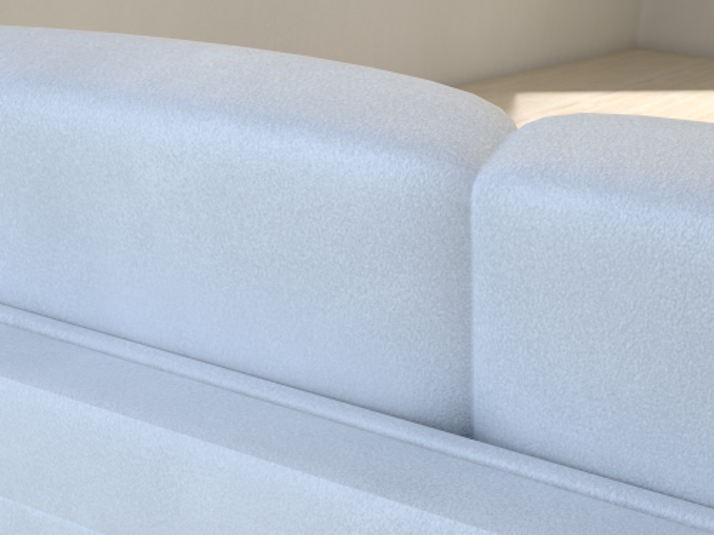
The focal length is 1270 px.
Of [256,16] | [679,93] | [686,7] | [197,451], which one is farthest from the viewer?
[686,7]

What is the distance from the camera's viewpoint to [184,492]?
1.04 meters

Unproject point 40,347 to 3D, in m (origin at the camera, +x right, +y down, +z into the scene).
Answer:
(-0.29, 0.07, 1.17)

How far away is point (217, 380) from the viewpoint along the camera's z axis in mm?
1134

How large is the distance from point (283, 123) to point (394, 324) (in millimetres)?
189

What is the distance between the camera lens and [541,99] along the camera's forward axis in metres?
7.29

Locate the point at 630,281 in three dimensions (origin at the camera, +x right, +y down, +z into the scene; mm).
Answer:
(197, 10, 913)

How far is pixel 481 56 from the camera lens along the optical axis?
7.80 m

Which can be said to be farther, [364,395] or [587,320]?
[364,395]

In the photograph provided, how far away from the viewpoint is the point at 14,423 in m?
1.11

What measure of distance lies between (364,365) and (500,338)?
13 cm

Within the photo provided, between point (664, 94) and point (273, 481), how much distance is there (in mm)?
7458

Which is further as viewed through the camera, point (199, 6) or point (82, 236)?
point (199, 6)

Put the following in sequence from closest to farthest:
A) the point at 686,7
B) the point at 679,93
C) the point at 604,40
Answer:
the point at 679,93 < the point at 604,40 < the point at 686,7

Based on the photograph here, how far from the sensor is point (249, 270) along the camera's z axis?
1.09 metres

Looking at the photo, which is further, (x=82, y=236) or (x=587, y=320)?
(x=82, y=236)

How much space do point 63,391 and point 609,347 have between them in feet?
1.51

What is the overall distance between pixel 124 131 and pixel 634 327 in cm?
46

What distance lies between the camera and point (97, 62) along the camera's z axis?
3.75 feet

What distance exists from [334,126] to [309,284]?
14 centimetres

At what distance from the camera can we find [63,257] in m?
1.19

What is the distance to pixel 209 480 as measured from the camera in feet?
3.35

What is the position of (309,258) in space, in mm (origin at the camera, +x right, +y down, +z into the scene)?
(-39, -7, 1048)
